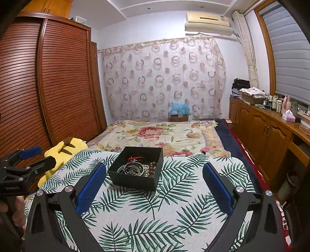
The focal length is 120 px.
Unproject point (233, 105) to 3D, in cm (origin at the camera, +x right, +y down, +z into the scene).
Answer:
(137.3, -44.9, 171.4)

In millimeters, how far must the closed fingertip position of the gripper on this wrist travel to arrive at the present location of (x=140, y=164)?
221

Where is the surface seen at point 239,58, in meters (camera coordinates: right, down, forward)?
(1.562, -1.337, 1.463)

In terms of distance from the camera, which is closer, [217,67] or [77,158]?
[77,158]

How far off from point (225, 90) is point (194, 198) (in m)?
2.162

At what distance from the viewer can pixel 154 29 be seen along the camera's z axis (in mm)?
1596

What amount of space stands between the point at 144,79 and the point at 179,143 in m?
1.471

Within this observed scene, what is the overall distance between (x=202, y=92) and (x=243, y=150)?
1.402 meters

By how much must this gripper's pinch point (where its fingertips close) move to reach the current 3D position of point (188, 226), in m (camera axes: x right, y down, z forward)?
(0.068, 0.156, 0.047)

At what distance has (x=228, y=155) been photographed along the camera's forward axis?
0.746 meters

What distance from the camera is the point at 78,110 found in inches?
40.73

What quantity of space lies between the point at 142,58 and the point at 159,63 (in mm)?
319

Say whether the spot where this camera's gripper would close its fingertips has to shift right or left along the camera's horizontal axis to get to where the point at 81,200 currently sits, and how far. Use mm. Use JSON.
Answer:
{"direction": "left", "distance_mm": 49}

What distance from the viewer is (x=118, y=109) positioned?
2306 mm

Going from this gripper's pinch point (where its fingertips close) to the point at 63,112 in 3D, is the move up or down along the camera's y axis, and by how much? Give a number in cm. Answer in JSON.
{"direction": "up", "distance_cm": 19.9}

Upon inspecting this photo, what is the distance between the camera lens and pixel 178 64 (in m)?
1.806

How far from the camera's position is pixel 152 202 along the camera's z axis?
246 millimetres

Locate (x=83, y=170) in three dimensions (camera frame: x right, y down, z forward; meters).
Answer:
(-0.264, 0.147, 0.367)

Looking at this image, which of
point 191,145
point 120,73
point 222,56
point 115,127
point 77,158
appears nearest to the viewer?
point 77,158

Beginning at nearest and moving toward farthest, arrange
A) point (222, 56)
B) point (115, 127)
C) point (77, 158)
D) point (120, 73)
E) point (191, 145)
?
point (77, 158), point (191, 145), point (115, 127), point (222, 56), point (120, 73)

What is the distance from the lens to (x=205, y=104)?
1962mm

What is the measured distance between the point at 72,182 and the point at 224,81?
234.8 cm

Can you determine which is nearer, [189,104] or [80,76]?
[80,76]

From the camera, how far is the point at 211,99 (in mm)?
1900

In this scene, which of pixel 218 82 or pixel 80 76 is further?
pixel 218 82

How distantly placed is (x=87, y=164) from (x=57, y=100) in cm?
78.6

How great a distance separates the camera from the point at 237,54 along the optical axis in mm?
1443
